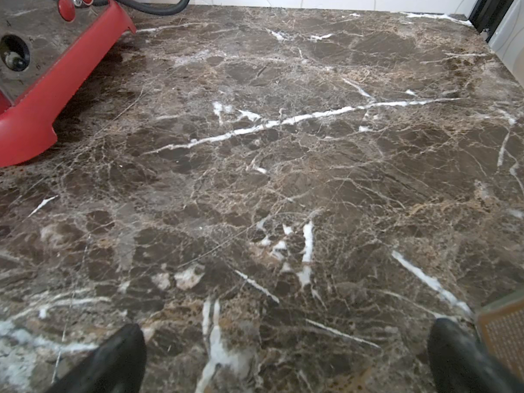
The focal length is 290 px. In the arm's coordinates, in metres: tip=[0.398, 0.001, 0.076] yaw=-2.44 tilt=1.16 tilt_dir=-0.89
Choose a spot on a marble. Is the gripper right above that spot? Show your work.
Marble: pixel (303, 181)
Spot straight below the gripper: (280, 369)
Gap right in the picture ≈ 0.014 m
Gap up in the picture ≈ 0.107 m
Picture right, in the arm's axes = (cos(yaw), sin(yaw)) = (cos(-2.44), sin(-2.44)) = (-0.764, -0.645)
Picture up, in the arm's axes = (-sin(yaw), cos(yaw)) = (0.645, -0.764)
Move = gap right × picture right + gap up × picture up = 0.014 × (-0.764, -0.645) + 0.107 × (0.645, -0.764) = (0.058, -0.091) m
Target = tip + move = (0.398, 0.001) + (0.058, -0.091) = (0.456, -0.090) m
Distance to move = √(0.058² + (-0.091)²) = 0.108 m
Lined up (within 0.02 m)? 0.108 ≥ 0.02, so no
